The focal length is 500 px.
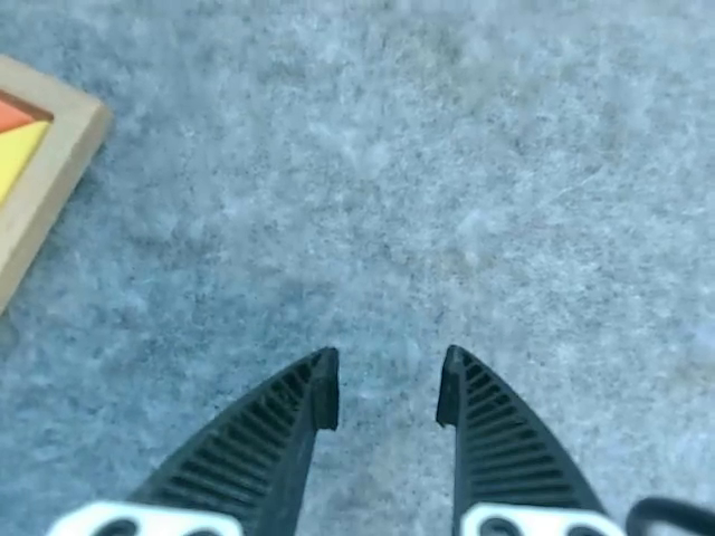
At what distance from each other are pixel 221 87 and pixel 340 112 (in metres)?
0.035

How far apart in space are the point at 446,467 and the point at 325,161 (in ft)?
0.292

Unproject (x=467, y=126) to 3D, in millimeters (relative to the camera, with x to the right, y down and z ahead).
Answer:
(28, -41, 145)

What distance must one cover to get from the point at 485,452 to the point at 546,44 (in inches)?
4.71

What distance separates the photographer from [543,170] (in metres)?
0.143

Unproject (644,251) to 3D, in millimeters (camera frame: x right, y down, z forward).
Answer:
(76, -5, 140)

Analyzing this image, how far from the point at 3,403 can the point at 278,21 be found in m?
0.130

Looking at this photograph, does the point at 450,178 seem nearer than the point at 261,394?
No

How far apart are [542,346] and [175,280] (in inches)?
3.99

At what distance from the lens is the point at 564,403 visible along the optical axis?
13.4 cm

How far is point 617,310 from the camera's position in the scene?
0.137m

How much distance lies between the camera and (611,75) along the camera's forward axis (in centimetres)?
14.7

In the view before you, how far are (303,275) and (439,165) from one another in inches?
1.95

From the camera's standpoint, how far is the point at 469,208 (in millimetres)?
142

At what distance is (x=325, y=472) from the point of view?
0.131 meters

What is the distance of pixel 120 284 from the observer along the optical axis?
0.453ft

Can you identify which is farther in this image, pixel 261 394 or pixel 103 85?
pixel 103 85

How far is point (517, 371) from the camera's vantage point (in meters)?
0.136

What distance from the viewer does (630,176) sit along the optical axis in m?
0.142

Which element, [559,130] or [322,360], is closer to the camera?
[322,360]

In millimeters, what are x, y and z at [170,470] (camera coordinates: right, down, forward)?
(-34, 34, 85)
